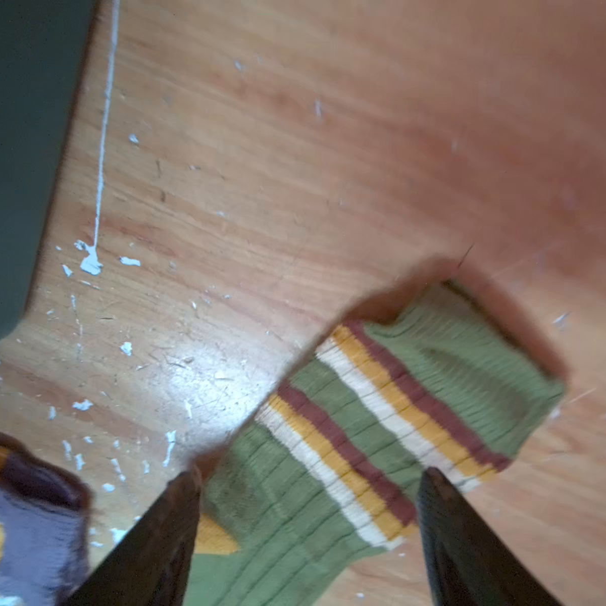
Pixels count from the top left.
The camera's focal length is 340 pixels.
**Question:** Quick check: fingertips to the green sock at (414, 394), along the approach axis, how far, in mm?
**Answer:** 59 mm

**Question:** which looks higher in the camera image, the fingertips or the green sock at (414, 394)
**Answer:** The green sock at (414, 394)

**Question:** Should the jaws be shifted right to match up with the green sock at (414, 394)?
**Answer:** Yep

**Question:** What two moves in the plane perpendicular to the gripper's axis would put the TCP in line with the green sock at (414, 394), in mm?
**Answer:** 50 mm right, 22 mm down

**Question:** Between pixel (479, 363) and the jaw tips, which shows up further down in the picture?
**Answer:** The jaw tips

